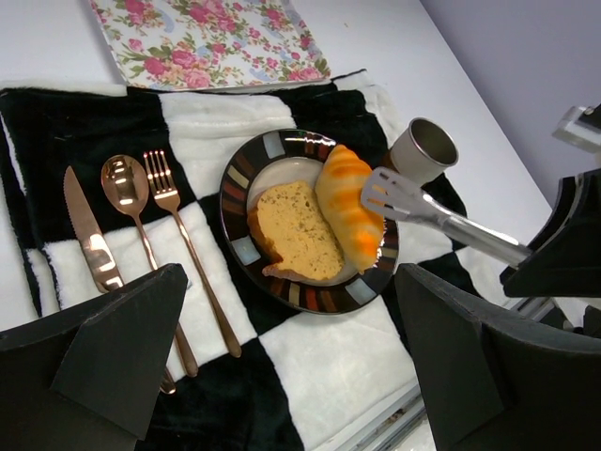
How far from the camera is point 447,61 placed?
746 millimetres

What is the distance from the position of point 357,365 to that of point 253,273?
0.146 meters

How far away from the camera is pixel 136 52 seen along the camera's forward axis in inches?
16.47

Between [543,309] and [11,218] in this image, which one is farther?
[543,309]

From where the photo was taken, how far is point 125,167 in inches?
12.93

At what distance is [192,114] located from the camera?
39.3 cm

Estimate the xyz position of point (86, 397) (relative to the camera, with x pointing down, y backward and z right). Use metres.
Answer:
(0.037, -0.081, -0.048)

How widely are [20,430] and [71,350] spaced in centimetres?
1.5

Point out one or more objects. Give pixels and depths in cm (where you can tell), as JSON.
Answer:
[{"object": "flat tan bun slice", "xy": [296, 233], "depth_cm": 37.4}, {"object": "golden-orange croissant", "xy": [346, 202], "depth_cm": 38.8}, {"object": "copper knife", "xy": [89, 234], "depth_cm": 30.9}, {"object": "striped-rim plate", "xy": [319, 300], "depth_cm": 37.4}, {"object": "floral napkin", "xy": [207, 42], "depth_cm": 47.1}, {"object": "metal cup", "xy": [423, 150]}]

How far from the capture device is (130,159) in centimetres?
33.6

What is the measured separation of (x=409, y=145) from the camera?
1.455ft

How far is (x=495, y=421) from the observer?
7.4 cm

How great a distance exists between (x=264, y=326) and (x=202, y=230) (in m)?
0.110

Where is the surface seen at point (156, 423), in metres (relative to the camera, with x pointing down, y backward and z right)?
(0.148, -0.281, -0.113)

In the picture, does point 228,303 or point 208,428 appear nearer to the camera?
point 208,428

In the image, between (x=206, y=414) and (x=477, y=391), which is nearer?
(x=477, y=391)

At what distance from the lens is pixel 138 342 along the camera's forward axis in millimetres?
106

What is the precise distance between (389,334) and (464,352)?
1.115 ft
